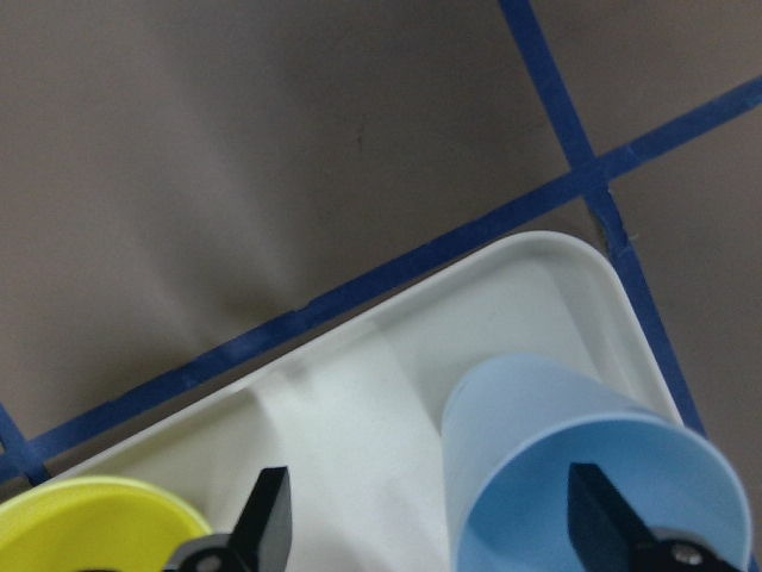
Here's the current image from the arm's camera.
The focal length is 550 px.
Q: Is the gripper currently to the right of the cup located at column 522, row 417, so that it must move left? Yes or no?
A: no
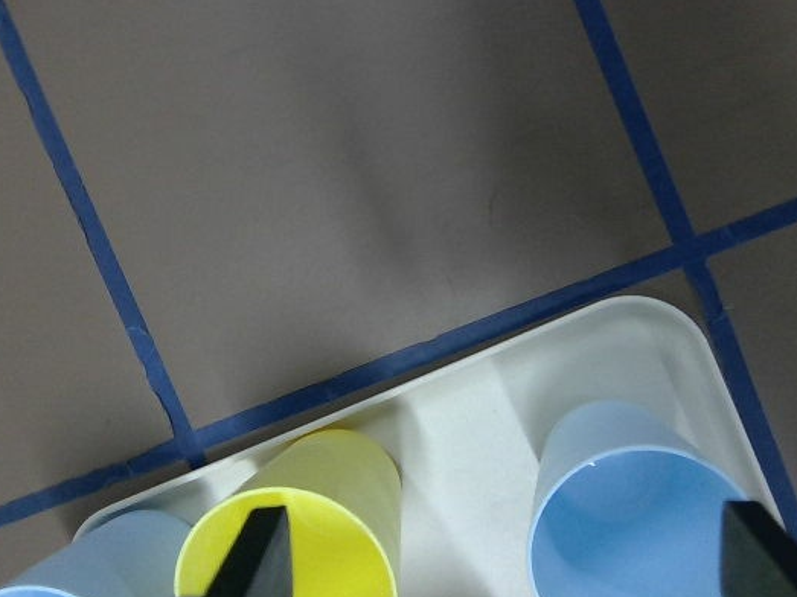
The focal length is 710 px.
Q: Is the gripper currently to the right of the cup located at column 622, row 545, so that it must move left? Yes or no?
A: no
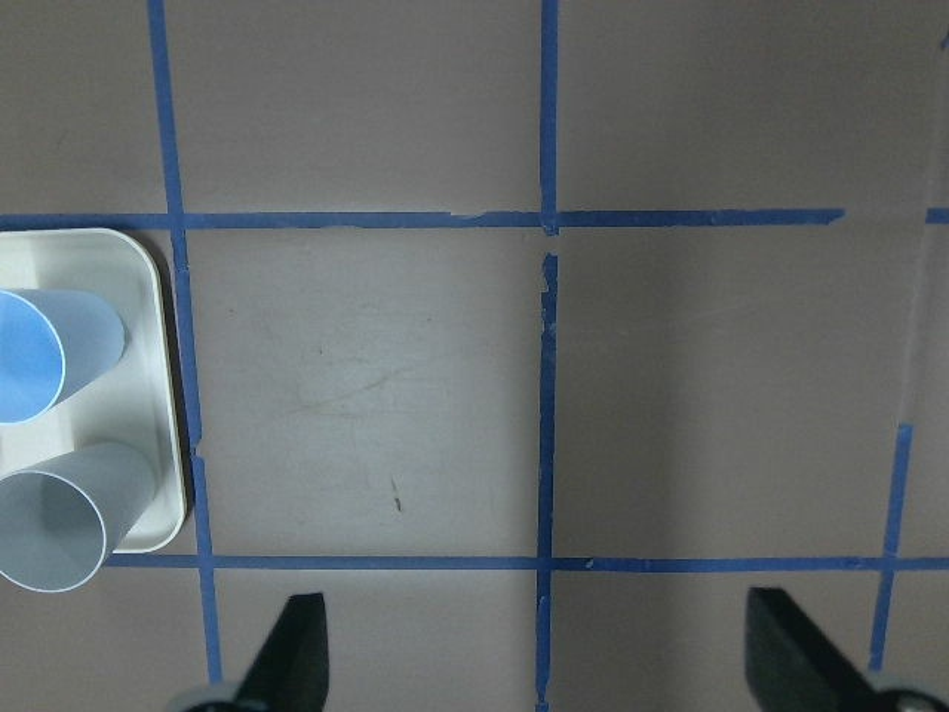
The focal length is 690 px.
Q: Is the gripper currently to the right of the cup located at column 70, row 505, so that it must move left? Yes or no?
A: yes
